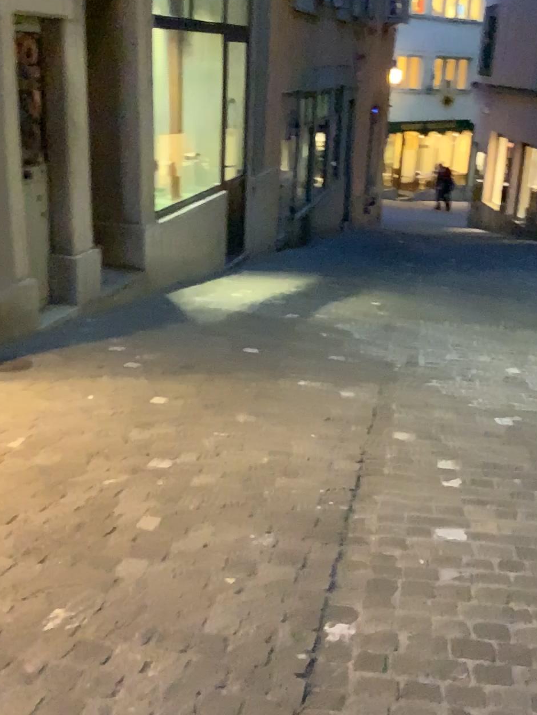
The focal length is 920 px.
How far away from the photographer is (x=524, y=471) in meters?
3.81

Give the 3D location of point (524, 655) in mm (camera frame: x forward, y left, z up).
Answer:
(2393, -676, -789)

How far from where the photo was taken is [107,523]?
3.06 m

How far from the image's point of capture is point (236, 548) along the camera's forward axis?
2947 mm

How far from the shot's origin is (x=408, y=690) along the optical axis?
224 cm

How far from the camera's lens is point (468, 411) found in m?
4.65

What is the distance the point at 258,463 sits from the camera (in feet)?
12.2

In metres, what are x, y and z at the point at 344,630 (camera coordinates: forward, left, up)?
(2.51, -0.21, -0.75)

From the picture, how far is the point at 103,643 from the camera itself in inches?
92.4

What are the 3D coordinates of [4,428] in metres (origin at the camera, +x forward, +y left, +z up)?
(3.88, 1.11, -0.30)

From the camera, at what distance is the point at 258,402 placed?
179 inches

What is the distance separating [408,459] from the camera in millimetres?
3916
